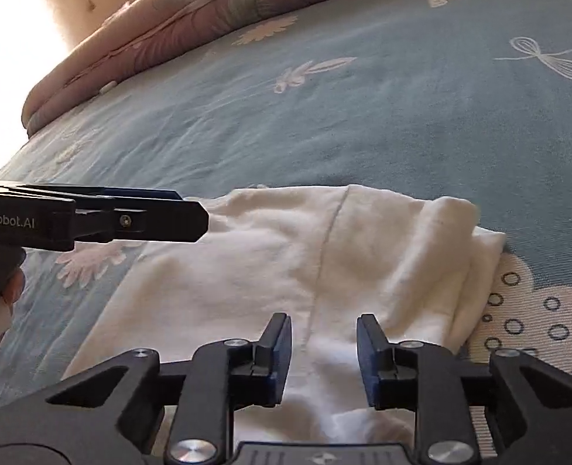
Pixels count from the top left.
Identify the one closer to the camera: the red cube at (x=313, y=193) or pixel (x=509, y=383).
Red cube not visible.

Pixel (x=535, y=54) — depth? Answer in m.
0.336

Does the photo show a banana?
No.

does pixel (x=335, y=162) exceed 0.5 meters in distance from the camera
No.

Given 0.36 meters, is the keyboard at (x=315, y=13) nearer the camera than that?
No keyboard in this image.

The blue bedsheet at (x=456, y=127) is less than 0.1 meters from camera, true?
No.

